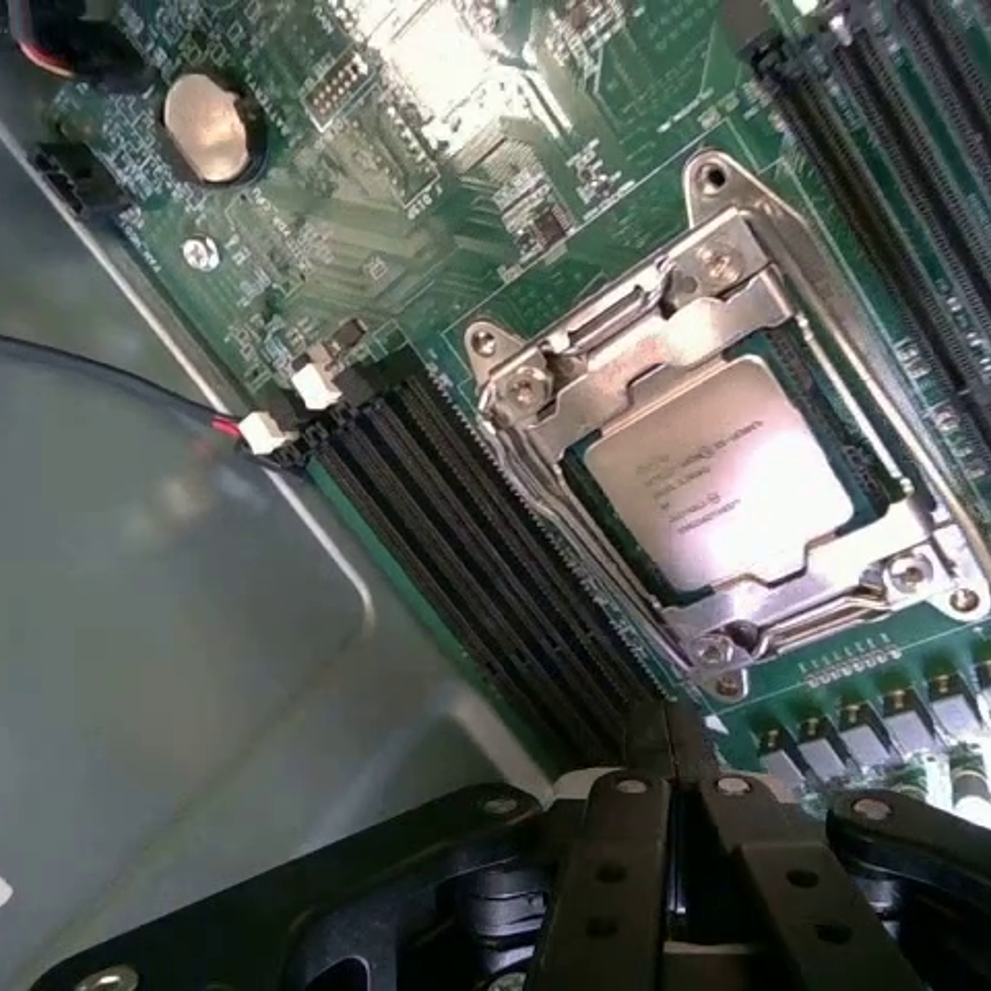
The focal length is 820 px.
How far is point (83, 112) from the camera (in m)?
0.176
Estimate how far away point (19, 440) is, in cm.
15.2
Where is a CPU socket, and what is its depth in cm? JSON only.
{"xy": [707, 432], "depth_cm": 15.5}
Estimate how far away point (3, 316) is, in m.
0.160
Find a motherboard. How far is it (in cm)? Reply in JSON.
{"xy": [779, 366], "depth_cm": 14.9}
